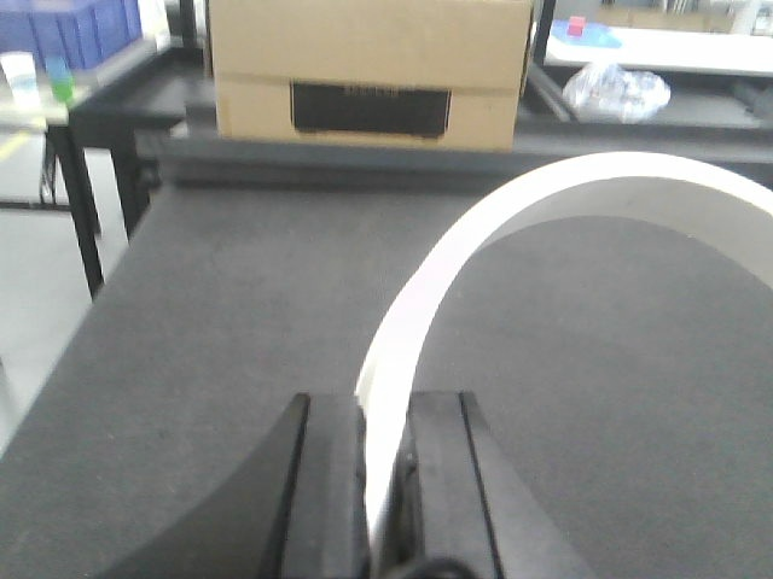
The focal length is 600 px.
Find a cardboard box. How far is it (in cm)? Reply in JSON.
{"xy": [401, 72], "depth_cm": 90.1}
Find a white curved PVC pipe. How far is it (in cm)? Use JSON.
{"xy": [726, 210], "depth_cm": 15.7}
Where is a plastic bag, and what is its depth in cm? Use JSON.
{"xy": [602, 91], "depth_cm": 167.0}
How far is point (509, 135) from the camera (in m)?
0.96
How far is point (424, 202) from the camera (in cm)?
94.9
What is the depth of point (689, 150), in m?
1.16
